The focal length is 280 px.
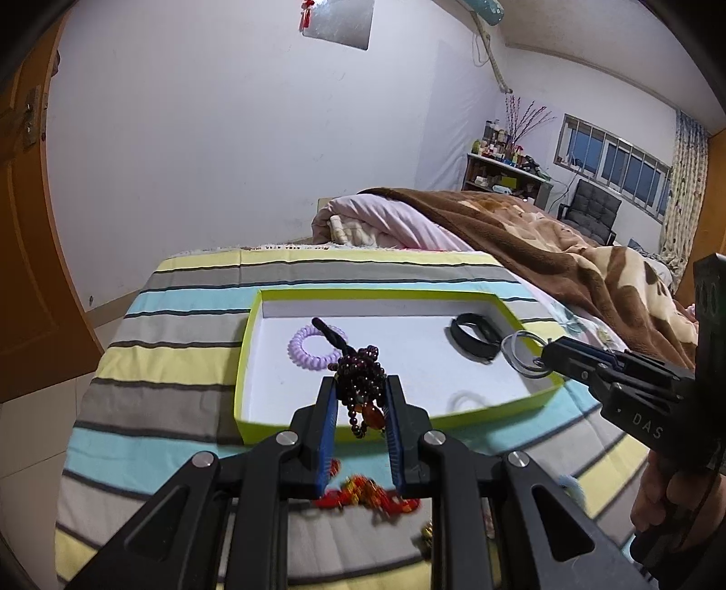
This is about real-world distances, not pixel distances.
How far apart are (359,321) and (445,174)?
2131 millimetres

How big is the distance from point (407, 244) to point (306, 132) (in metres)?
0.932

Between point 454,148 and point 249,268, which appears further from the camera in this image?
point 454,148

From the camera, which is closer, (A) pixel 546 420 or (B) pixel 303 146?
(A) pixel 546 420

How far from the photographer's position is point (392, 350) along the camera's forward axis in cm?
26.8

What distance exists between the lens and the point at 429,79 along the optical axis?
4.339ft

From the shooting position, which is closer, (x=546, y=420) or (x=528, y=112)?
(x=546, y=420)

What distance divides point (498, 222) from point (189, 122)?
1.191 metres

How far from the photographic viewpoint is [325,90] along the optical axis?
102.7cm

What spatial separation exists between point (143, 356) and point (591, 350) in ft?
1.240

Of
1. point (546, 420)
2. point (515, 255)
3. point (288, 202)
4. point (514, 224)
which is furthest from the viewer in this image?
point (288, 202)

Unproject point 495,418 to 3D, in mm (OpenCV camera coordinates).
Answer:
(116, 90, 204)

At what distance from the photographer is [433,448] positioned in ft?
0.231

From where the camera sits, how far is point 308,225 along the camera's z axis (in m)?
1.456

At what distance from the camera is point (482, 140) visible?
200.4cm

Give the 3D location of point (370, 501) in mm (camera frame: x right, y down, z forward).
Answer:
(8, 121, 149)

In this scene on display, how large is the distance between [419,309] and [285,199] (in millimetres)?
1190

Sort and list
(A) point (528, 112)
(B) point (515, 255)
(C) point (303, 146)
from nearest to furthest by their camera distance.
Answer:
(B) point (515, 255) < (C) point (303, 146) < (A) point (528, 112)

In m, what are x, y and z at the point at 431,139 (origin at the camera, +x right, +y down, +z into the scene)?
(0.521, -1.223, 1.658)

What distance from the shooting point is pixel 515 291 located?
0.399 m

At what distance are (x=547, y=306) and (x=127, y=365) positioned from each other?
0.657 m

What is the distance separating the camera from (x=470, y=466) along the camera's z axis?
61 millimetres

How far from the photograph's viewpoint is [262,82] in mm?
837
